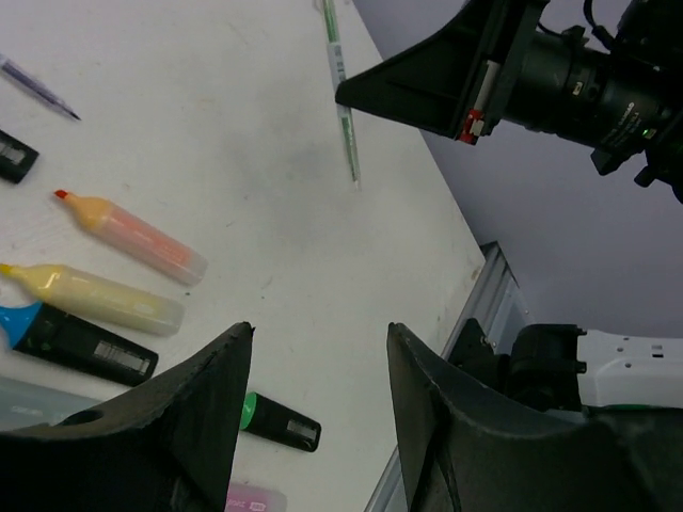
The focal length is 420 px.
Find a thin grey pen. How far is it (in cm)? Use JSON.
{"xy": [25, 79], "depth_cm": 25.6}
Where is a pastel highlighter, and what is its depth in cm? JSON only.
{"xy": [100, 218], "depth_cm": 25.9}
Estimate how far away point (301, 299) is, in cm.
37.9
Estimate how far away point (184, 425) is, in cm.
7.9
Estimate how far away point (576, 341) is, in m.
0.41
